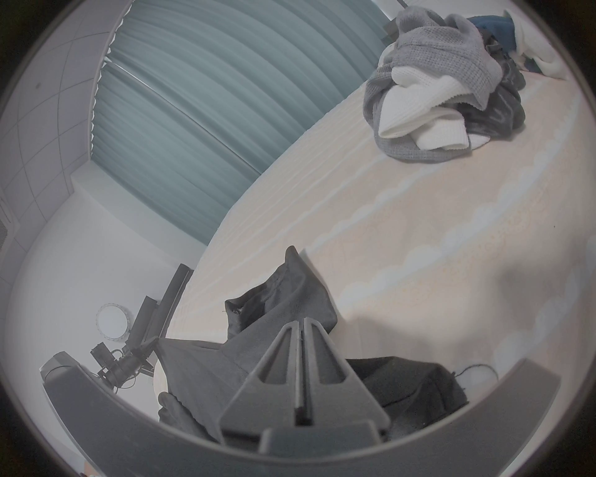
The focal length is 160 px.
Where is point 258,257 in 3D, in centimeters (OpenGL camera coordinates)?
(-7.2, -3.6, -29.4)

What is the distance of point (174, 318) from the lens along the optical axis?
0.69 metres

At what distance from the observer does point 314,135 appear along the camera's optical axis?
58.4 cm

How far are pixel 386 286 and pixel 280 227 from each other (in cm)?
22.0

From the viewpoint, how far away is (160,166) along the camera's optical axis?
1387 millimetres

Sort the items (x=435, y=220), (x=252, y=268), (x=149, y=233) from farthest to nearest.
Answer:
(x=149, y=233) > (x=252, y=268) > (x=435, y=220)

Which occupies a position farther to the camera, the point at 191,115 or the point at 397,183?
the point at 191,115

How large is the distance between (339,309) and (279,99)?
1404 millimetres

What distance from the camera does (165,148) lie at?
124.4cm

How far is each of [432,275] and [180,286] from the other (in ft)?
8.29

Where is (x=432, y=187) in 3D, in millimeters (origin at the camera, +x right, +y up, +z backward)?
(118, 44, -111)

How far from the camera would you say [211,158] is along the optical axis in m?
1.35

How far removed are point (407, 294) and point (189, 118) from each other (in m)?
1.79

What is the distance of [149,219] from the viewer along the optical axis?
1.79 m

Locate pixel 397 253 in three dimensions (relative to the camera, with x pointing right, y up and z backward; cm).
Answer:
(7.6, -1.2, -10.9)

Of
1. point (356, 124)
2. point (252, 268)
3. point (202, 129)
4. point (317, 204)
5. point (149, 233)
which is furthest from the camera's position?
point (149, 233)

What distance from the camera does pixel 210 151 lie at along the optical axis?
1.29 meters

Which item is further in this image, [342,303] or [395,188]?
[395,188]

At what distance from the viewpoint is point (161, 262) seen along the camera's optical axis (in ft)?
5.91

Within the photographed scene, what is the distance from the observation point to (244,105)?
3.304ft

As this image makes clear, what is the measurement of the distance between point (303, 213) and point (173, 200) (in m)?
2.22

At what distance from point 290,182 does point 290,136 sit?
102.4 centimetres

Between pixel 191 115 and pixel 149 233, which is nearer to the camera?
pixel 191 115
